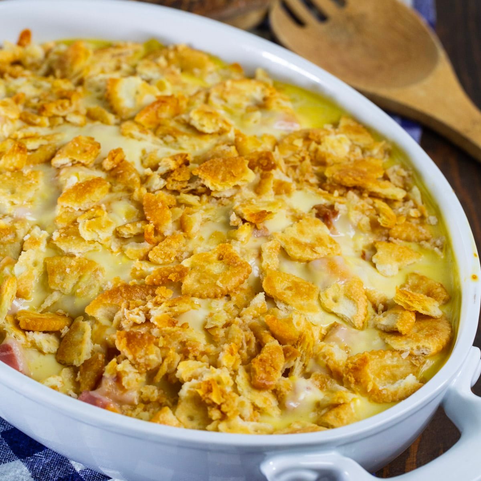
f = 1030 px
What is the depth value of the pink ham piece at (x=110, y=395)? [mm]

I'd estimate 470 millimetres.

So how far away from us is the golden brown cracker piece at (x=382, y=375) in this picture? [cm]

About 49.0 centimetres.

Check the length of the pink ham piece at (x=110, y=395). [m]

That's around 0.027 metres.

